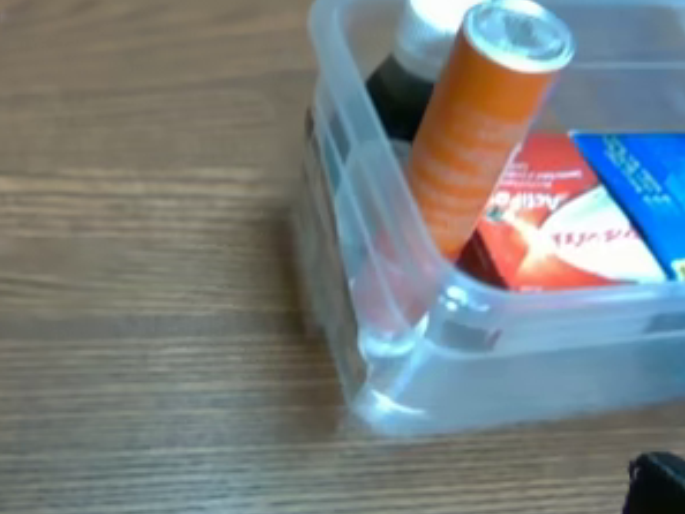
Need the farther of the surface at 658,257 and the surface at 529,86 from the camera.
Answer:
the surface at 658,257
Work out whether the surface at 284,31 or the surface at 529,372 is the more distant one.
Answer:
the surface at 284,31
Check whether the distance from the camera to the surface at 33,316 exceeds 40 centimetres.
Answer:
no
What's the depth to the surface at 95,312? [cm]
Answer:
26.4 centimetres
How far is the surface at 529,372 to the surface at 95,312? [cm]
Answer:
14.9 centimetres
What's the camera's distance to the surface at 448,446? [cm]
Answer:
27.0 centimetres
